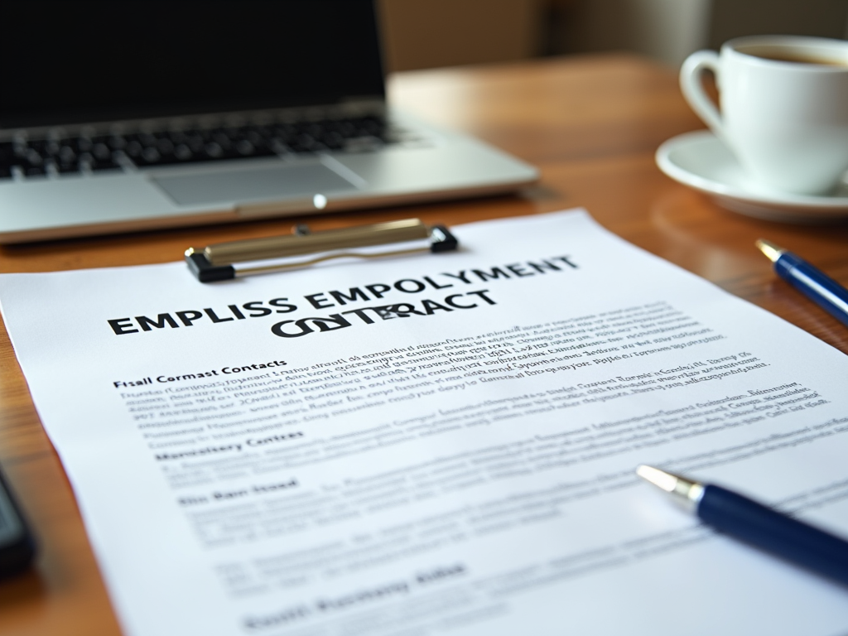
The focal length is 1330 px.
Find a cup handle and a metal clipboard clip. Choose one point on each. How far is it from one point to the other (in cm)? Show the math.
Cup handle: pixel (698, 89), depth ≈ 68.7 cm
Metal clipboard clip: pixel (315, 249), depth ≈ 59.0 cm
Gap in the image plane ≈ 20.9 cm
Depth gap = 68.7 − 59.0 = 9.7 cm
Straight-line distance = √(gap in the image plane² + depth gap²) = √(20.9² + 9.7²) = 23.0 cm
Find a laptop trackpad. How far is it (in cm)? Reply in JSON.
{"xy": [252, 184], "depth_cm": 65.3}
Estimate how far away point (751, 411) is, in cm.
47.9
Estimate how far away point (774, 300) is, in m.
0.57
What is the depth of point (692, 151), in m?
0.71
